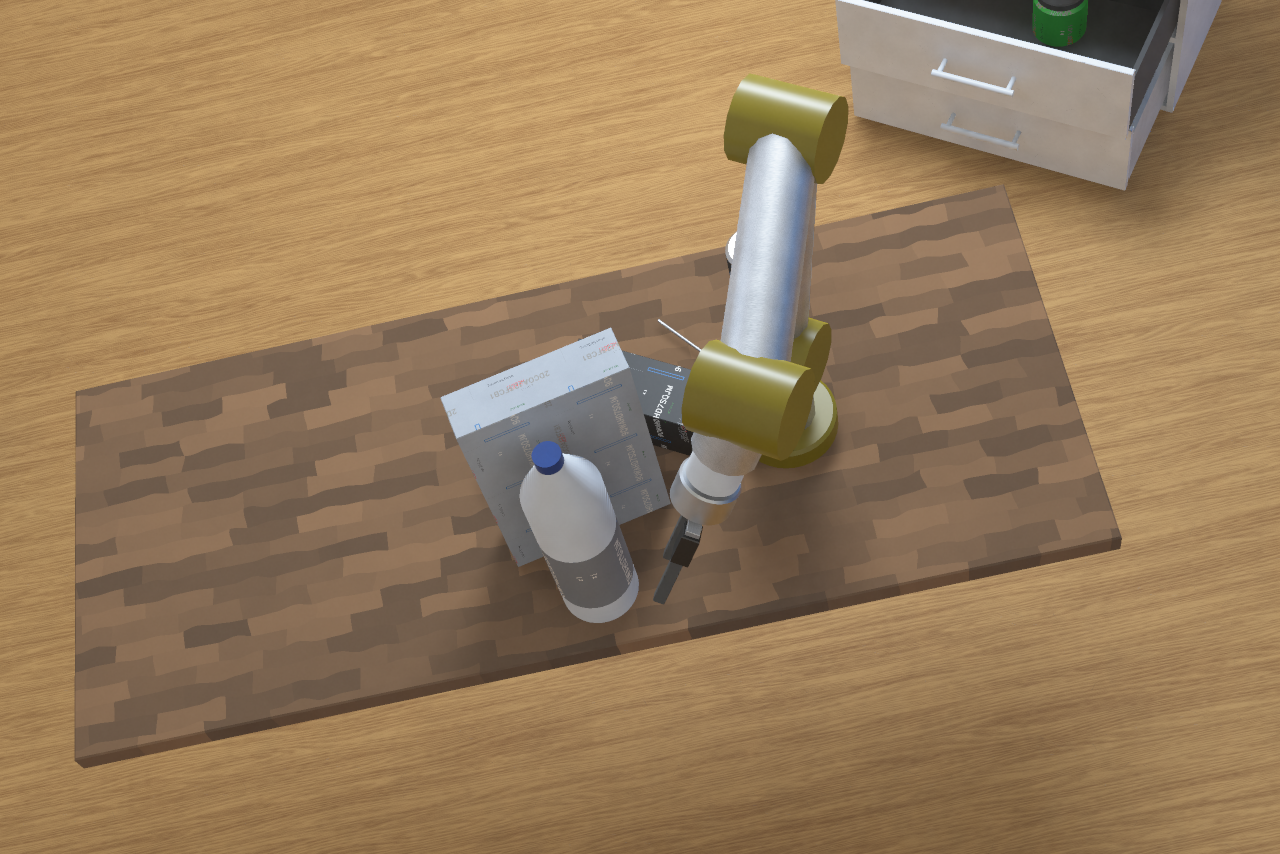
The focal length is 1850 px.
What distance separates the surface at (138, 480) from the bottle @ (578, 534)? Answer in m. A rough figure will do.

~0.7 m

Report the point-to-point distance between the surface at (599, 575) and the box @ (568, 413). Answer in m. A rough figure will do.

~0.2 m

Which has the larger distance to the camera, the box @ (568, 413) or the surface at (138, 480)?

The surface at (138, 480)

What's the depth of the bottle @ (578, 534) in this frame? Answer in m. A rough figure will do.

~1.9 m

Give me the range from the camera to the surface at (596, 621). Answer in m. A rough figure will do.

~2.1 m

